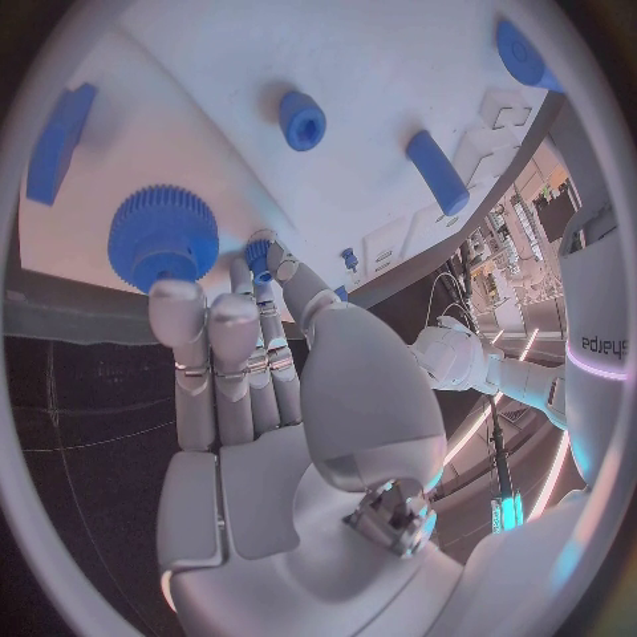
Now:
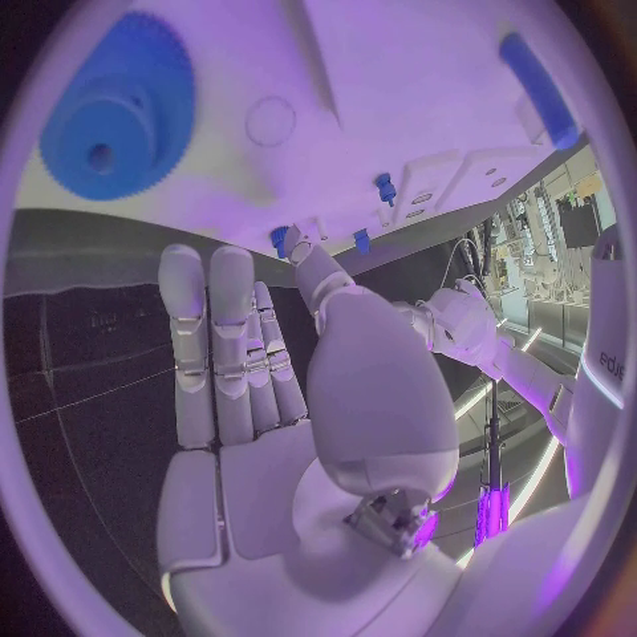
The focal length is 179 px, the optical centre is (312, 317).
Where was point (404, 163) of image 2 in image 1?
[361, 238]
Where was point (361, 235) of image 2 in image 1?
[340, 291]
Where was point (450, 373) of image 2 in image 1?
[449, 403]
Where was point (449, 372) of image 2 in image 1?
[448, 402]
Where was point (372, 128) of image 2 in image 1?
[329, 226]
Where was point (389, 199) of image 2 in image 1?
[353, 267]
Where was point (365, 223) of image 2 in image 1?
[341, 282]
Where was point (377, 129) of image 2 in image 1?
[333, 226]
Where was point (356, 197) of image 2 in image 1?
[328, 267]
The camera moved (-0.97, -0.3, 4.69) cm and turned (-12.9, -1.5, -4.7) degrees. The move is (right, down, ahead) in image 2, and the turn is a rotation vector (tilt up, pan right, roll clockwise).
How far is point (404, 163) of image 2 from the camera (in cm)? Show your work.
In image 1: (361, 238)
Lens distortion: too large to triangulate
Estimated depth ≈ 11.2 cm
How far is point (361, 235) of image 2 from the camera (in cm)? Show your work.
In image 1: (340, 291)
Lens distortion: too large to triangulate
Estimated depth ≈ 23.3 cm
